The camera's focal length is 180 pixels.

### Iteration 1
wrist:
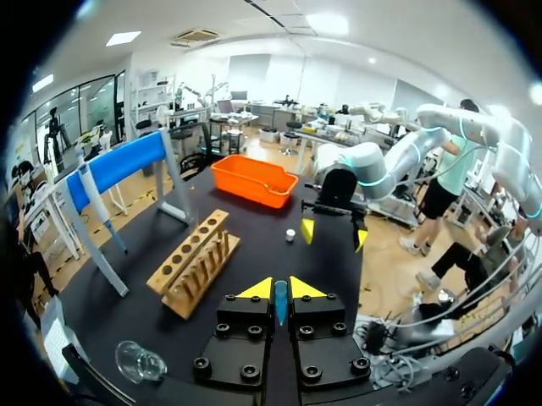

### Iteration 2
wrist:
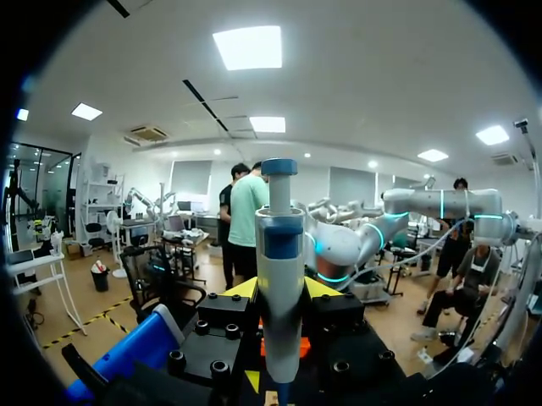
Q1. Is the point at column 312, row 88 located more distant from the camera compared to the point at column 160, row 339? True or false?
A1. true

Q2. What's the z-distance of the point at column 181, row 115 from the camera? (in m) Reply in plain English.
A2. 2.404 m.

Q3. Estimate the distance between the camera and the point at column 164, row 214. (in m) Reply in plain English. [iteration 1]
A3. 0.493 m or so.

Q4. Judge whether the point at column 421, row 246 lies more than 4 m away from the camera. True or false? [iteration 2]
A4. false

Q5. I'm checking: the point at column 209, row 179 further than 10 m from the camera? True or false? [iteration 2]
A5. false

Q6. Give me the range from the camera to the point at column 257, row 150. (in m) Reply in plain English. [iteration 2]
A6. I'd estimate 4.288 m.

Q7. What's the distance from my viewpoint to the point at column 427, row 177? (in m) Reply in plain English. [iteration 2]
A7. The depth is 4.443 m.

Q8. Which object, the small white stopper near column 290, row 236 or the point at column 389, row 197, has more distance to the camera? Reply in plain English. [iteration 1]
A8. the point at column 389, row 197

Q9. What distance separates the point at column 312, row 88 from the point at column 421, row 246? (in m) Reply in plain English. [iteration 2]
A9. 3.361 m

